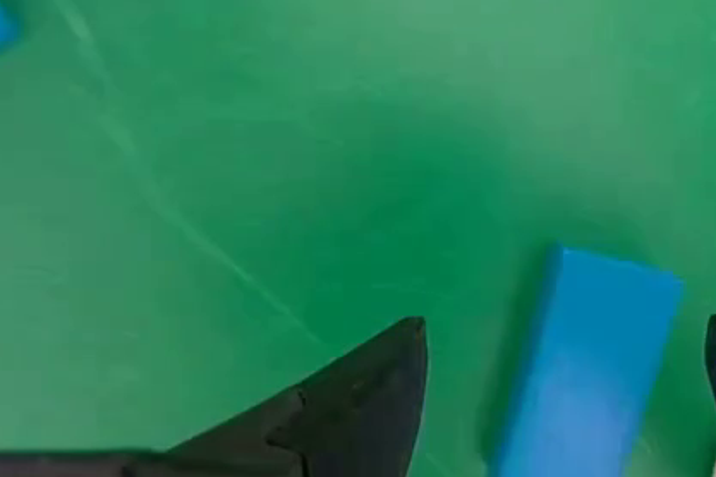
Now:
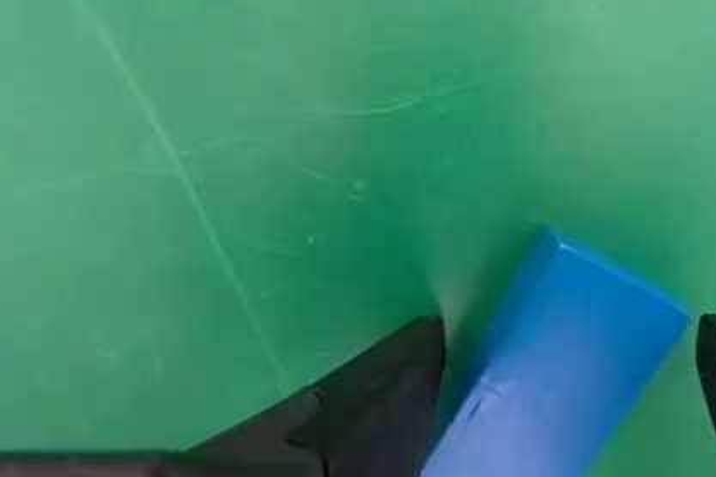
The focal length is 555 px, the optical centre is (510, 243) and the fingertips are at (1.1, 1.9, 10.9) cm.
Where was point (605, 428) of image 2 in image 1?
[641, 396]
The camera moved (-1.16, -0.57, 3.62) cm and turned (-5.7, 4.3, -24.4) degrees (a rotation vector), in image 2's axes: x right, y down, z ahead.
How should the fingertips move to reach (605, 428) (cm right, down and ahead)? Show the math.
Same point in image 1: (641, 396)
Lens distortion: small
Without the rotation = (641, 396) rotated by (5.7, -4.3, 24.4) degrees = (536, 368)
Parallax in x = 536 - 605 = -69 px
Pixels from centre = 536 - 510 = 26 px
Depth = (focal length · move right - pixels from centre · move ahead) / parallax = (555 · (-1.16) - 26 · 3.62) / (-69) = (-643.8 - 94.12) / (-69) = -737.92 / (-69) = 10.7 cm
Right of the camera = (x - centre x) · depth / focal length = (605 - 510) · 10.7 / 555 = 1.8 cm
Down from the camera = (y - centre y) · depth / focal length = (428 - 243) · 10.7 / 555 = 3.6 cm
From the fingertips = (right, down, depth) - fingertips = (1.8, 3.6, 10.7) - (1.1, 1.9, 10.9) = (0.7, 1.7, -0.2) cm
Between the fingers? maybe
